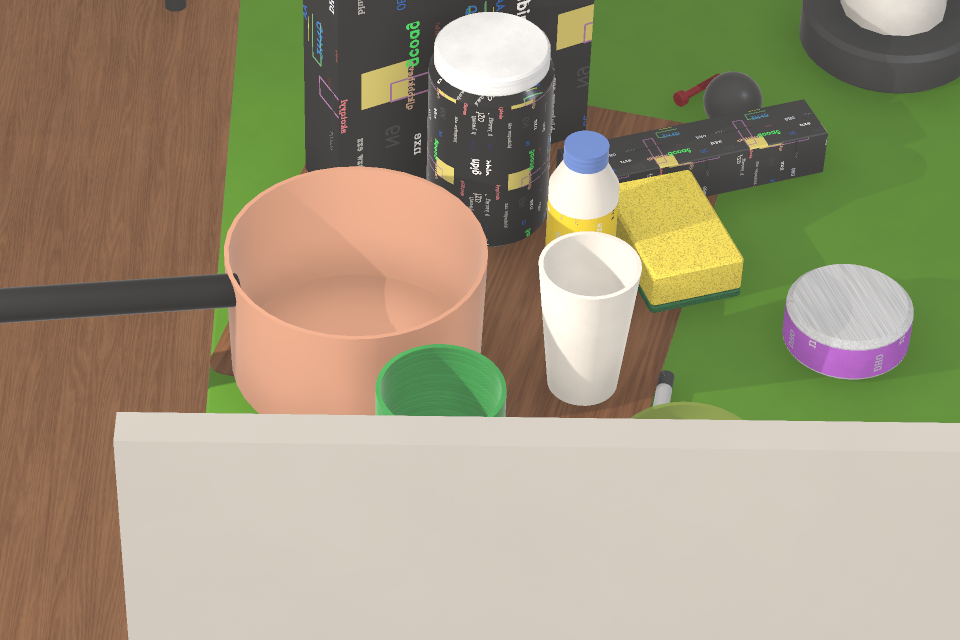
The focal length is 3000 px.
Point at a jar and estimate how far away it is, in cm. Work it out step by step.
Location: (492, 121)
Opposite edges: (428, 125), (550, 132)
Span in pixels = sqrt((550 - 428)**2 + (132 - 125)**2) = 122 px
Real span ~ 8.3 cm
Distance = focal length * real span / span in pixels = 3000 * 8.3 / 122 = 204.1 cm
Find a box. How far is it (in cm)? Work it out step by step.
Location: (726, 149)
Opposite edges: (617, 175), (827, 133)
Span in pixels = sqrt((827 - 617)**2 + (175 - 133)**2) = 214 px
Real span ~ 15.9 cm
Distance = focal length * real span / span in pixels = 3000 * 15.9 / 214 = 222.9 cm
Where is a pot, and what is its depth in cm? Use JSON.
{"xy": [316, 279], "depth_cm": 204.3}
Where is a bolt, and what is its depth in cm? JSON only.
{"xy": [685, 95], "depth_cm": 219.7}
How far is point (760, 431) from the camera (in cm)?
144.8
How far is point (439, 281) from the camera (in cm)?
202.4
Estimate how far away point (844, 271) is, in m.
2.019
